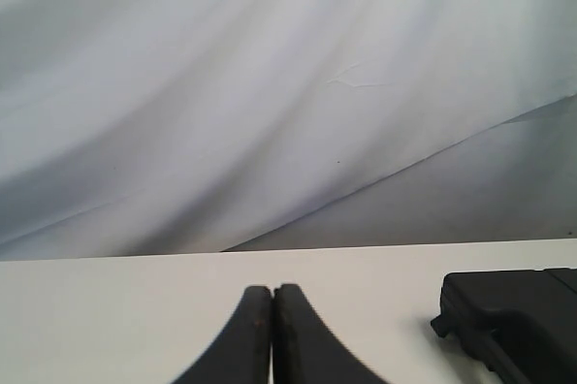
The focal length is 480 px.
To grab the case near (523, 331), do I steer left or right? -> Right for the case near (523, 331).
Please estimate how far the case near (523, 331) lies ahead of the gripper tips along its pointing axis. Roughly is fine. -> Around 27 centimetres forward.
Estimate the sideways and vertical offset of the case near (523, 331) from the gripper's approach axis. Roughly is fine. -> The gripper should go 23 centimetres right and 18 centimetres down.
